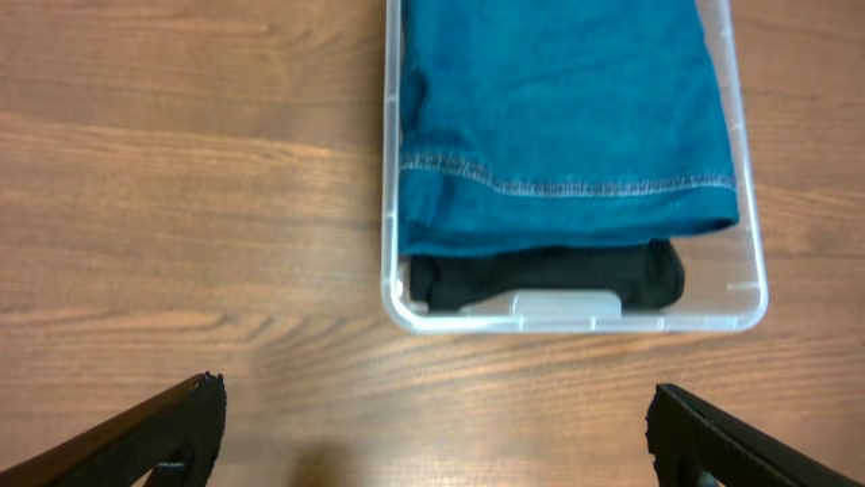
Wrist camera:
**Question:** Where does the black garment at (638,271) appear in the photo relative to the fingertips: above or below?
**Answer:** Above

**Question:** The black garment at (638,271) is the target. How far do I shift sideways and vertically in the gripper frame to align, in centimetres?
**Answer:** 17.0 centimetres right, then 10.8 centimetres down

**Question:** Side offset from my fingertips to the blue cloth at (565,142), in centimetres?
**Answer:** 9.7 centimetres right

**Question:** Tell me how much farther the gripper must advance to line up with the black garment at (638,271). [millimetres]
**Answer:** ~247 millimetres

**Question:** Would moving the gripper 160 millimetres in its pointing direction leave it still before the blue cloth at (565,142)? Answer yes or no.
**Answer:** Yes

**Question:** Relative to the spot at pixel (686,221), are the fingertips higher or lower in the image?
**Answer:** Lower

